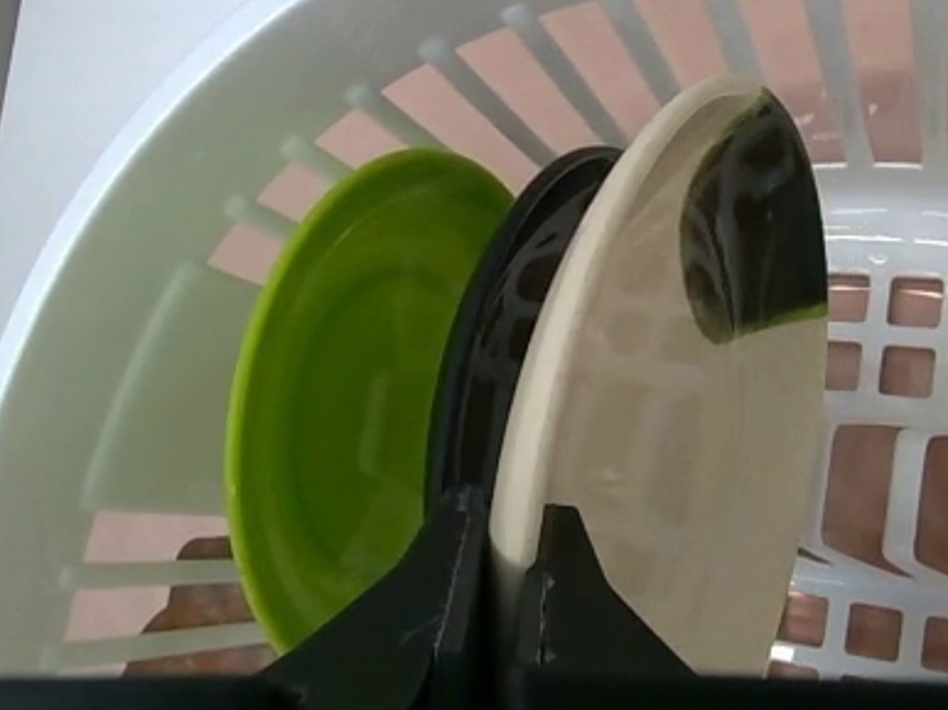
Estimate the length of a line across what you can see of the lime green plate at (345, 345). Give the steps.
Real size ≈ 12.4 cm
Edge pixels: (273, 639), (412, 150)
Size in pixels = √((412 - 273)² + (639 - 150)²) = 508 px
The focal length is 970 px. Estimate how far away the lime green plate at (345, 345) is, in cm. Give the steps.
Distance from the camera = focal length × real size / size in pixels = 970 × 12.4 / 508 = 23.7 cm
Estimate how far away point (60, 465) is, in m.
0.246
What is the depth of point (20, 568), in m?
0.245
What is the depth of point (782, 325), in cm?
21.0
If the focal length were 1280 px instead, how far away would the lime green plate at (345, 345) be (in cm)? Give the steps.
Distance from the camera = focal length × real size / size in pixels = 1280 × 12.4 / 508 = 31.2 cm
